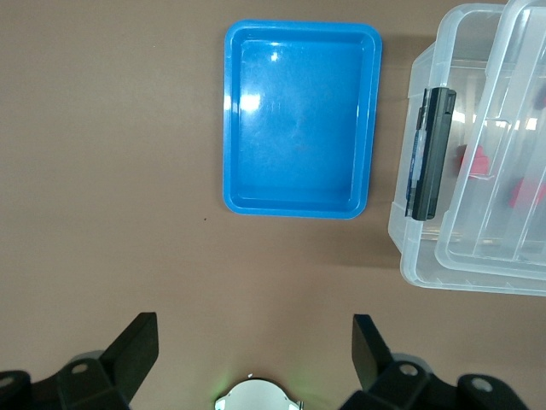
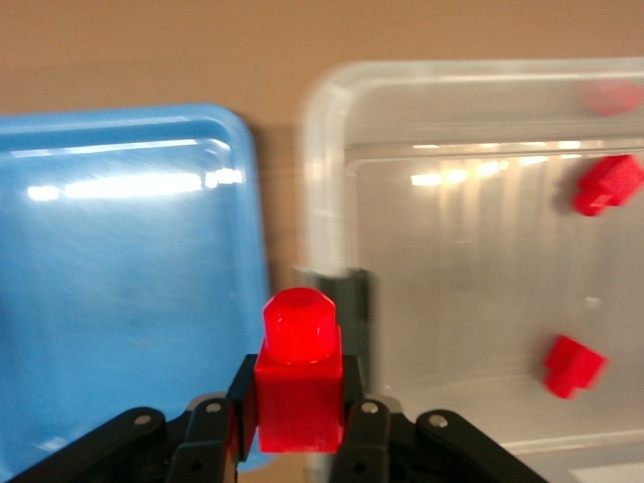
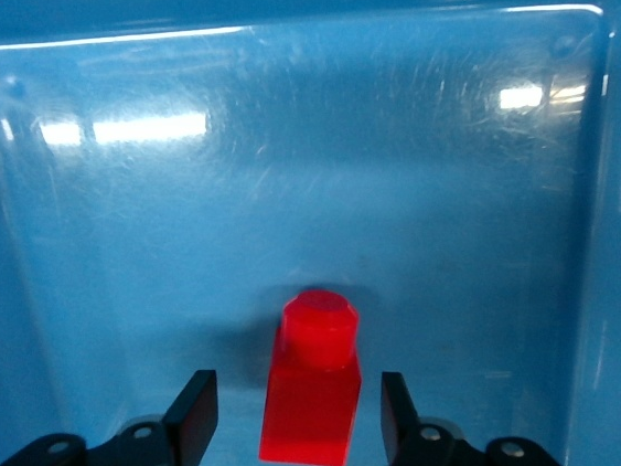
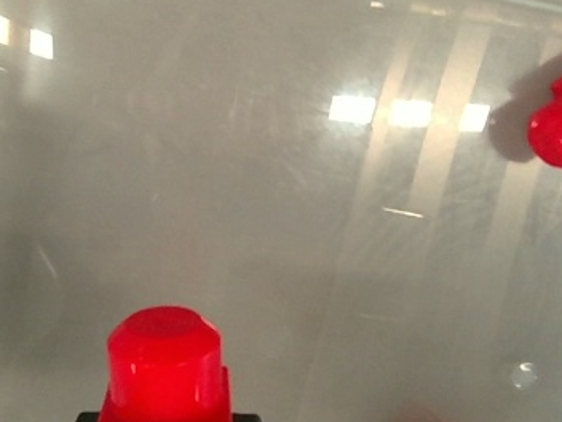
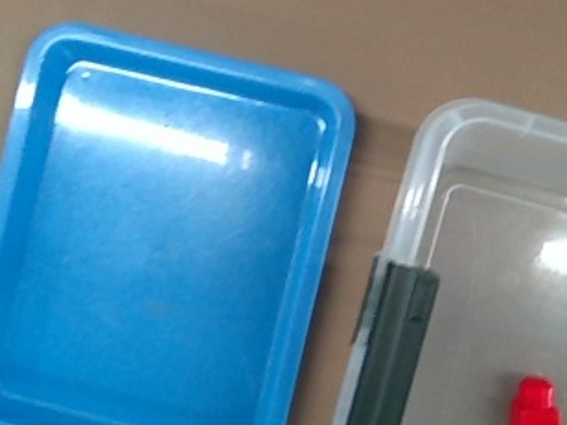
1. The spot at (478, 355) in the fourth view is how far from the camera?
Maybe 28.0 centimeters.
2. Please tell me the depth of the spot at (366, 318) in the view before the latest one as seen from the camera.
Looks like 26.8 centimeters.
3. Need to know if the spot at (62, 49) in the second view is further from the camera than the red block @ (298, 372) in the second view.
yes
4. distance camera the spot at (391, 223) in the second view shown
That's 36.5 centimeters.
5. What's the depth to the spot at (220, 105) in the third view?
Roughly 14.8 centimeters.
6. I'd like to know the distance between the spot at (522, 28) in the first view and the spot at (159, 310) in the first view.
approx 77.7 centimeters
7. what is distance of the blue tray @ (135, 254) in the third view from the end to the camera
That's 16.1 centimeters.
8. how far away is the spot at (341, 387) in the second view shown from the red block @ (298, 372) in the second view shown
~1.6 centimeters
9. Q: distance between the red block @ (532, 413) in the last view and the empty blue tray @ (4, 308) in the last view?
Looks like 42.6 centimeters.
